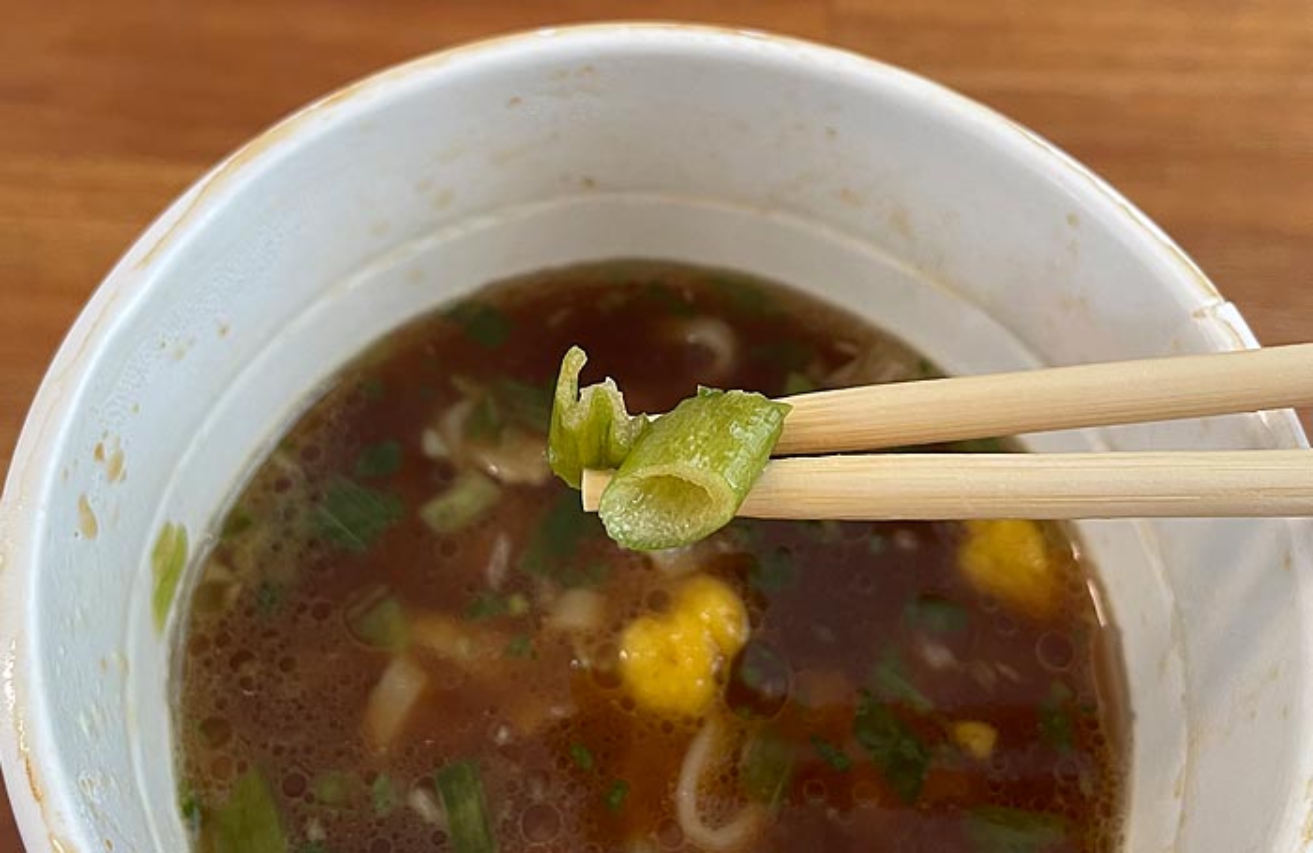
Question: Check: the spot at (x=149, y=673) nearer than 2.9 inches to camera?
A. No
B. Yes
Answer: A. No

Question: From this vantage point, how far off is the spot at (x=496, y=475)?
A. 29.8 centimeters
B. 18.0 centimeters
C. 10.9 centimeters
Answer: B. 18.0 centimeters

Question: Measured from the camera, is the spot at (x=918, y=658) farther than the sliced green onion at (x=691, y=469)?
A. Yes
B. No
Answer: A. Yes

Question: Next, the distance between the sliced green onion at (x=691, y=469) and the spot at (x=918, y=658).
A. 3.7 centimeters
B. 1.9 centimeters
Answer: A. 3.7 centimeters

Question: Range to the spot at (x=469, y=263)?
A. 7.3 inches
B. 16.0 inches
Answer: A. 7.3 inches

